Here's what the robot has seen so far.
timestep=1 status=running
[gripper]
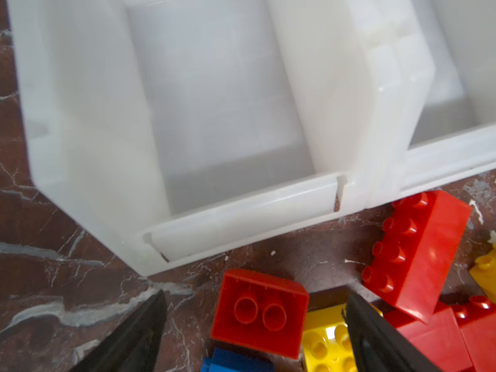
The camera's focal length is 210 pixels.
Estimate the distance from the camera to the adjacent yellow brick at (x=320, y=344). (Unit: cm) around 11.8 cm
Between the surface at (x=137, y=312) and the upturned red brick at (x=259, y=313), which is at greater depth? the upturned red brick at (x=259, y=313)
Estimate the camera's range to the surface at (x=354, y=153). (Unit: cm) around 8.9 cm
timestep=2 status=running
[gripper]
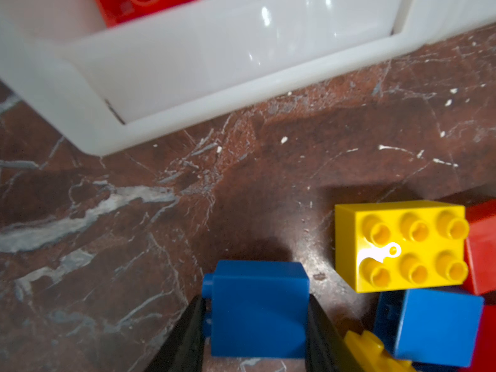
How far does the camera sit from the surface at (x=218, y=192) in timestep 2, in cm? around 10.0 cm
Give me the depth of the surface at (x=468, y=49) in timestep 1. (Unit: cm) around 13.9 cm
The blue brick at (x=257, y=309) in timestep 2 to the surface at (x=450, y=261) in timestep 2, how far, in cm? around 7.9 cm
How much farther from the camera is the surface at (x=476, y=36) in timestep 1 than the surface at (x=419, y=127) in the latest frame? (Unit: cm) 3.1 cm
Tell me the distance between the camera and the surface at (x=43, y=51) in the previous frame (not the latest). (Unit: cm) around 7.2 cm
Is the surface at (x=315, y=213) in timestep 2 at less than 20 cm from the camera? yes
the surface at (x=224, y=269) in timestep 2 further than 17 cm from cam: no
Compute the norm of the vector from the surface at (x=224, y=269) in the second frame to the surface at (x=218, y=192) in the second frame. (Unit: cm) around 3.2 cm
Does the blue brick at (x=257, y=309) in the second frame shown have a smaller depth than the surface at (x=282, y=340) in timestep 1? yes
